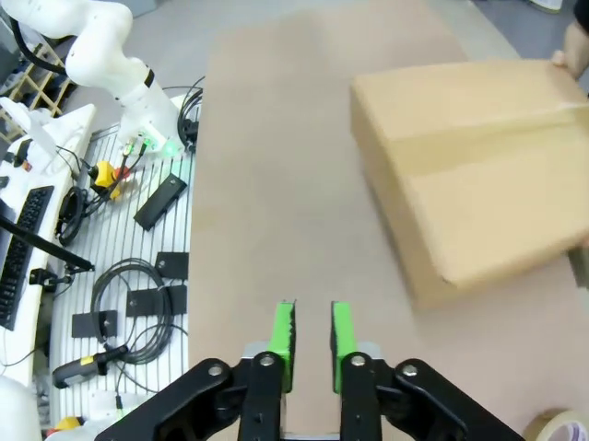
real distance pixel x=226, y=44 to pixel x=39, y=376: 41 in
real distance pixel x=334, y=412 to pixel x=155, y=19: 151 in
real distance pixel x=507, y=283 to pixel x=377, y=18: 27 in
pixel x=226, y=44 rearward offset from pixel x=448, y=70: 15 in
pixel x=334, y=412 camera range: 15 in
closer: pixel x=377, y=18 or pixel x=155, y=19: pixel x=377, y=18
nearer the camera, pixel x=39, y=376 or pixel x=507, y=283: pixel x=507, y=283
